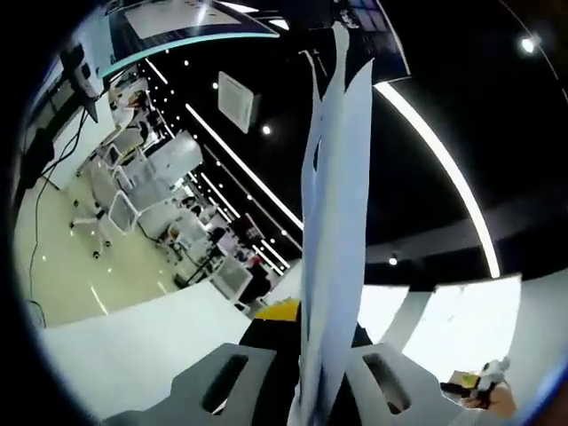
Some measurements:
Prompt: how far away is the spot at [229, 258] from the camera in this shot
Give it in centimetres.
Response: Depth: 206.5 cm.

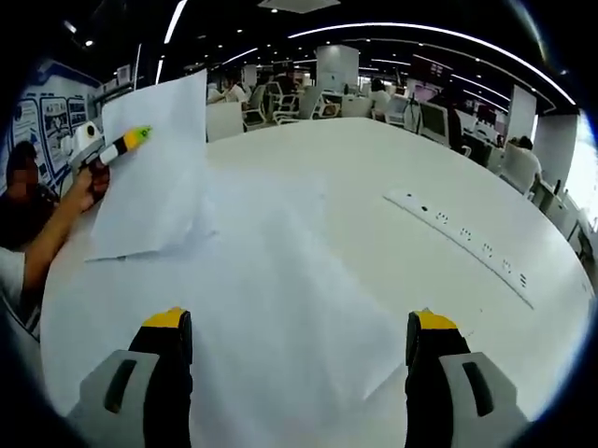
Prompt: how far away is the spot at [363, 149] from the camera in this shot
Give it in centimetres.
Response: Depth: 40.9 cm.

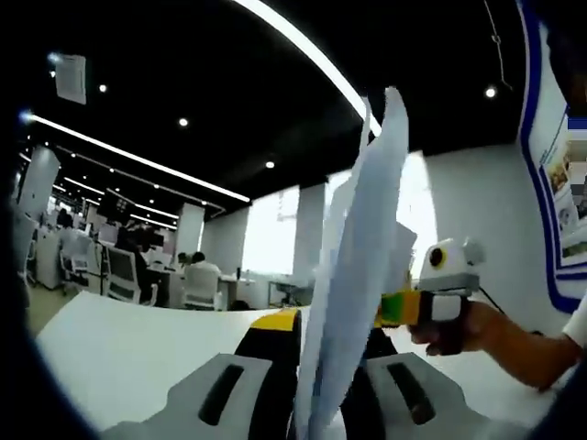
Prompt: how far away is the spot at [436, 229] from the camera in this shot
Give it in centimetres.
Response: Depth: 205.7 cm.

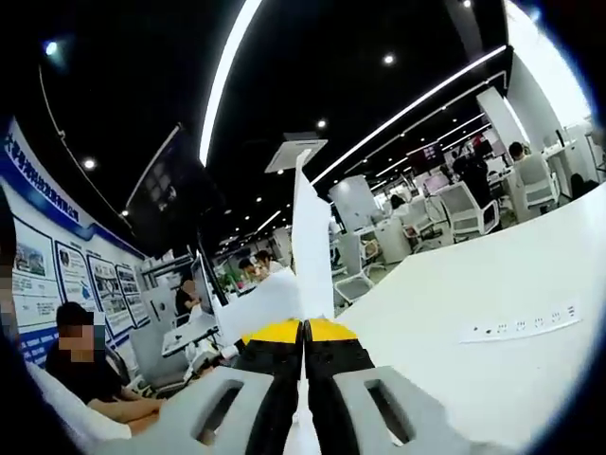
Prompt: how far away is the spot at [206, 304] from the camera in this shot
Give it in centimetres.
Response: Depth: 66.6 cm.

